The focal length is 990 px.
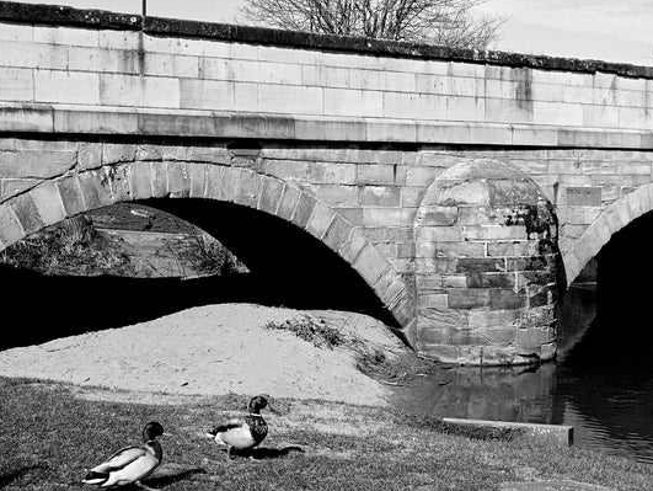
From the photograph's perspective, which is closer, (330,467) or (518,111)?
(330,467)

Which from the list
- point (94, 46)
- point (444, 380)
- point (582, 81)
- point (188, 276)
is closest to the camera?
point (94, 46)

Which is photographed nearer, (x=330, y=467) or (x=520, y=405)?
(x=330, y=467)

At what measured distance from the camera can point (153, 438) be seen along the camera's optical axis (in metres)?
6.15

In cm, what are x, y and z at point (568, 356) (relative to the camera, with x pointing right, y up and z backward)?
(384, -175, -1553)

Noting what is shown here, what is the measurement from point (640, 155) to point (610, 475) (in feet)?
30.4

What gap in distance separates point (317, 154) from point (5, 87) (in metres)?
3.95

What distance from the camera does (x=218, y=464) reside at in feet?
22.7

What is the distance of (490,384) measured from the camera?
12.8 m

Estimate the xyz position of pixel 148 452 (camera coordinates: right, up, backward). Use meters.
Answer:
(-1.10, -1.27, -6.04)

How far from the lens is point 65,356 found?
1123 cm

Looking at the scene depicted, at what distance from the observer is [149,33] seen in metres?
11.2

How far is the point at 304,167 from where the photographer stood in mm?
12400

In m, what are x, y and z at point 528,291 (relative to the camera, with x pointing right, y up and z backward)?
(2.75, -0.62, -13.40)

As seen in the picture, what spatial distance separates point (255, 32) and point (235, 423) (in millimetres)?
6165

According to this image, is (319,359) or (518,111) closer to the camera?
(319,359)

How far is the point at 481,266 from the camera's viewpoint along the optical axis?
1324cm

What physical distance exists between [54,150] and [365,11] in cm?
1885

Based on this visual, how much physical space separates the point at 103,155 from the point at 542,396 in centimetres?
618

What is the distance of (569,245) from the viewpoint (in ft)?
48.7

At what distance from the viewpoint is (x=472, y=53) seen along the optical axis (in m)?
13.7

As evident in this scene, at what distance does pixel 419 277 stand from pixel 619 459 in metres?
5.26

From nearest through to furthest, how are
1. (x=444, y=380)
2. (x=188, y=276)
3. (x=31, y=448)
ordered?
(x=31, y=448) → (x=444, y=380) → (x=188, y=276)
